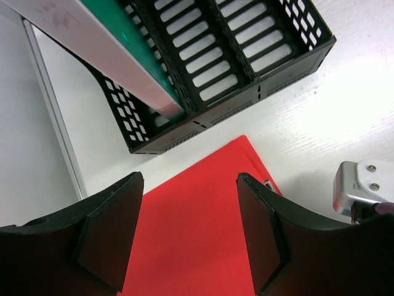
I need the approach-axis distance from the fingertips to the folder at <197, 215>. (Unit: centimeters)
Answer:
6.6 cm
